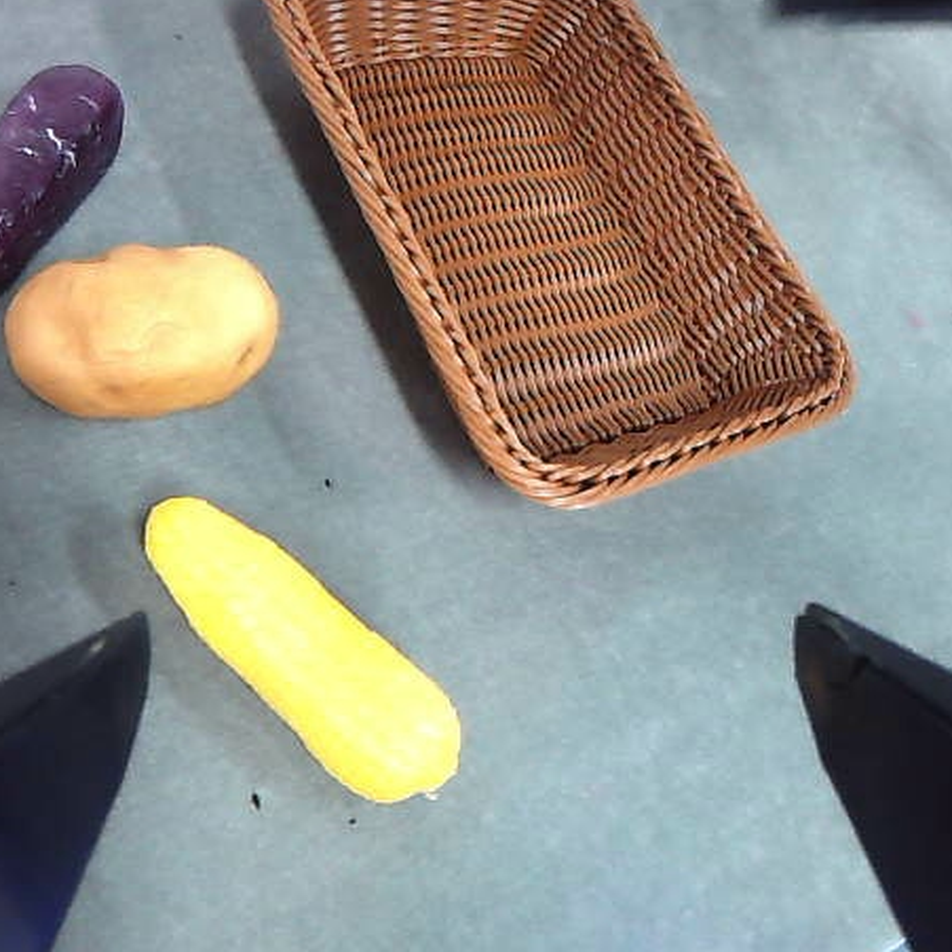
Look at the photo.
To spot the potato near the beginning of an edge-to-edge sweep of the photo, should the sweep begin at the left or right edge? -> left
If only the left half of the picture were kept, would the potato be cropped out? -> no
